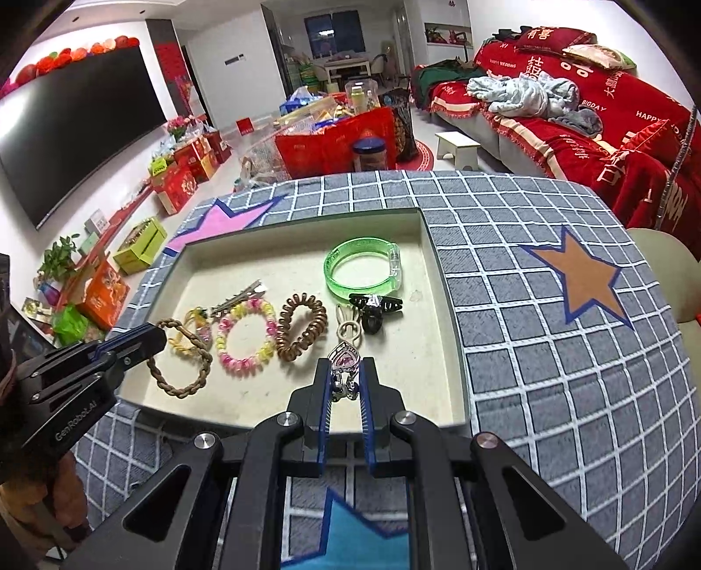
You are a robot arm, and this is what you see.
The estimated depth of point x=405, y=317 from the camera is twenty-two centimetres.
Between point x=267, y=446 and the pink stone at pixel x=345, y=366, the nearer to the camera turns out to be point x=267, y=446.
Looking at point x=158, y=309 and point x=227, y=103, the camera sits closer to point x=158, y=309.
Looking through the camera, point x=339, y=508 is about fourteen centimetres away.
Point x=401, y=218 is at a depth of twenty-seven centimetres.
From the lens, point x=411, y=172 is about thirty-seven centimetres away.
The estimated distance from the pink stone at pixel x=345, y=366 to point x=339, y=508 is ten centimetres.
